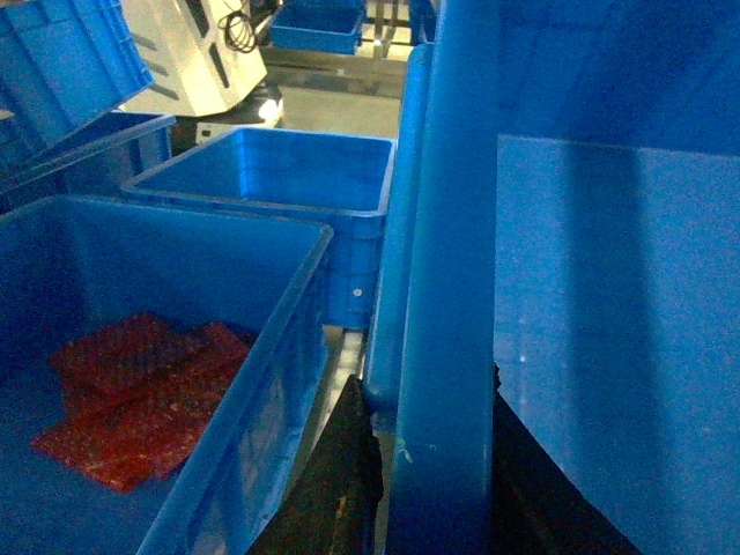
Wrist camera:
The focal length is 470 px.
the spot at (112, 96) z distance from camera (mm): 738
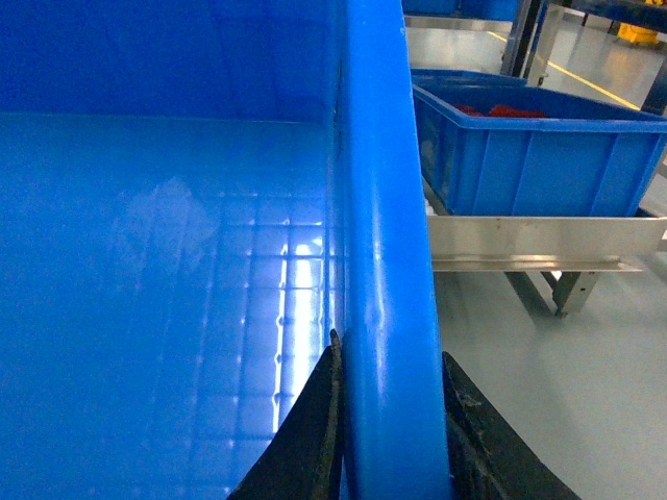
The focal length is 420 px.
the spot at (593, 217) z distance from camera (mm): 723
